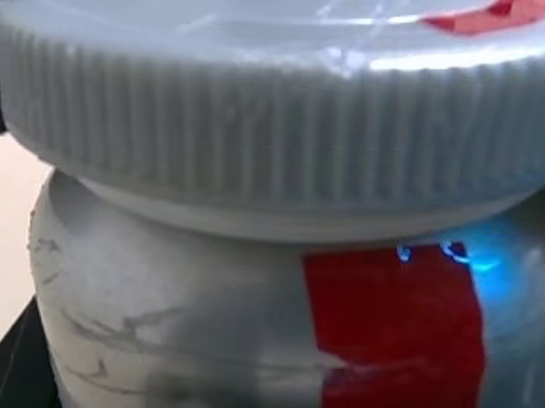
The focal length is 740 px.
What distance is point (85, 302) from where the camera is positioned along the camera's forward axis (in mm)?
72

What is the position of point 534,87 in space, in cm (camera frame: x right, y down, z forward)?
(2.1, -1.0, 6.2)

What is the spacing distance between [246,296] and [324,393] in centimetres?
1.1

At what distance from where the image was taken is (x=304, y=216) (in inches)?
2.44

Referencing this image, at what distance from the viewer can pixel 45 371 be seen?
0.091m

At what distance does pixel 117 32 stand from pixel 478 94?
0.100ft

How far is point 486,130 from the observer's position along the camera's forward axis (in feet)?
0.202

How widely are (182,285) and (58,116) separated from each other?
0.062 feet

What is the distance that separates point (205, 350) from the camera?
0.067 metres

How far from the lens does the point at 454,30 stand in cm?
6.5

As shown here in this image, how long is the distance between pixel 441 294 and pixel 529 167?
0.044 ft

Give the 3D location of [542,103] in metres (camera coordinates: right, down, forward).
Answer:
(0.022, -0.008, 0.063)

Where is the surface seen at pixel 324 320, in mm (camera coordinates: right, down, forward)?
(5, 10, 66)

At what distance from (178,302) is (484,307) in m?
0.028

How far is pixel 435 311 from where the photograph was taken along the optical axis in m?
0.067

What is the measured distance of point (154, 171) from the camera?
2.48 inches

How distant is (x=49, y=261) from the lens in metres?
0.075
